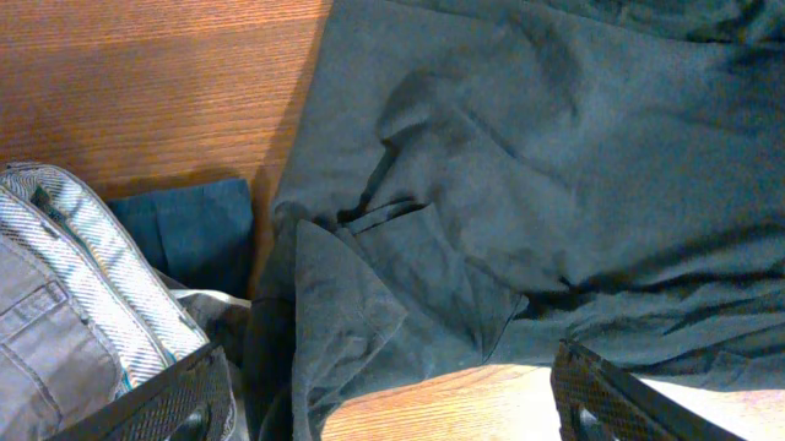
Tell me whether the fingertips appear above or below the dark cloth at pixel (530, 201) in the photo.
below
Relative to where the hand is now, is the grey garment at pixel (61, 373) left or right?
left
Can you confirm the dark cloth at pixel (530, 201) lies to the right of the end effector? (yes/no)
yes
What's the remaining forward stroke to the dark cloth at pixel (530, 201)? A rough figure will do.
0.19 m
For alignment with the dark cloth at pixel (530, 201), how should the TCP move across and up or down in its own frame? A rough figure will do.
right: 0.10 m; down: 0.04 m
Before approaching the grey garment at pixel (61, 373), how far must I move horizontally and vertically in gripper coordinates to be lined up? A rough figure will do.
left: 0.16 m; down: 0.08 m
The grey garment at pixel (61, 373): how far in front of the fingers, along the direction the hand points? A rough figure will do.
0.07 m
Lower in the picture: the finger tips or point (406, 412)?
point (406, 412)
